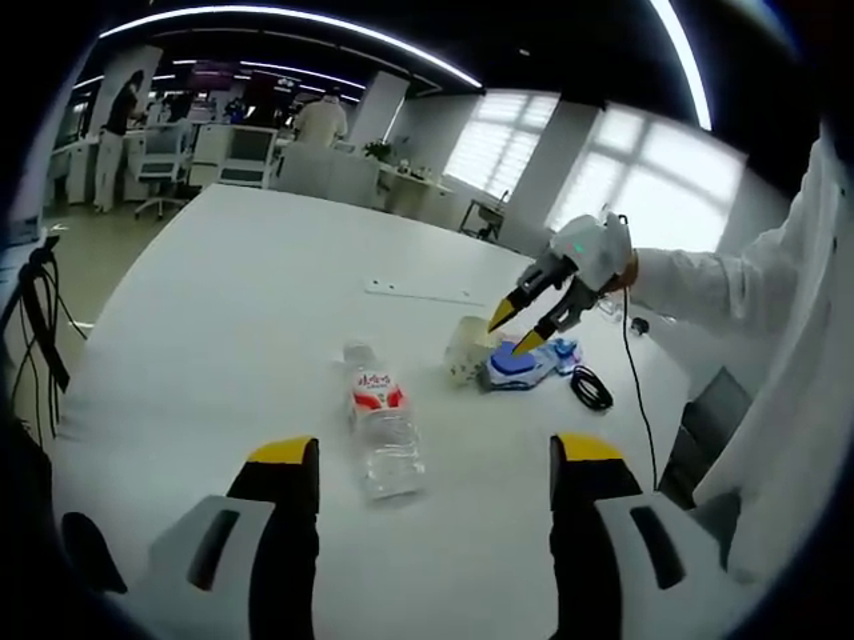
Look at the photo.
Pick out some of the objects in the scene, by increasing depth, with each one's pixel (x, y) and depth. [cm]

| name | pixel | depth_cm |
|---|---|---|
| clear plastic bottle | [387, 438] | 22.7 |
| white plastic strip | [380, 287] | 53.2 |
| black coiled cable | [586, 386] | 54.3 |
| office chair | [247, 162] | 162.0 |
| office chair | [494, 219] | 306.6 |
| green potted plant | [382, 151] | 313.0 |

